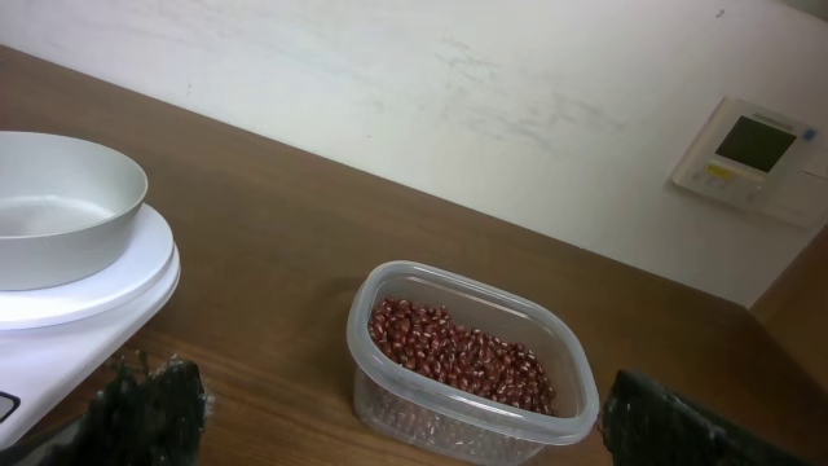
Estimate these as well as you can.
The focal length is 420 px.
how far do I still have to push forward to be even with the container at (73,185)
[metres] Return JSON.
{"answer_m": 0.206}
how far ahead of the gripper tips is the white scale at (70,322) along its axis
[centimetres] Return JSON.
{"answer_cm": 12.3}
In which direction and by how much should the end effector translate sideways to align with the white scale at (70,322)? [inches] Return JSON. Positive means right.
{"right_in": -7.8}
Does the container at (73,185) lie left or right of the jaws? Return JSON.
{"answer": "left"}
